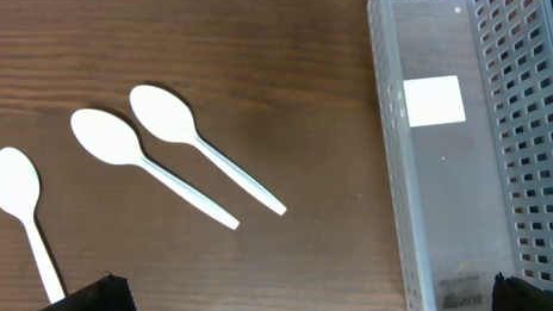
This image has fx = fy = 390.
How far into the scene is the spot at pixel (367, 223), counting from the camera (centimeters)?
33.7 cm
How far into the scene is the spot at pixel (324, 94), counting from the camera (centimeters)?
35.8 cm
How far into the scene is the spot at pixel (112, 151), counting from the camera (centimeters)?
35.0 cm
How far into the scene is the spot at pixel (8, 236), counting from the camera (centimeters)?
34.3 cm
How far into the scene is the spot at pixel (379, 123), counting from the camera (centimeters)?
35.2 cm
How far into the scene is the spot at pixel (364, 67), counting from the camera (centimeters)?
36.2 cm
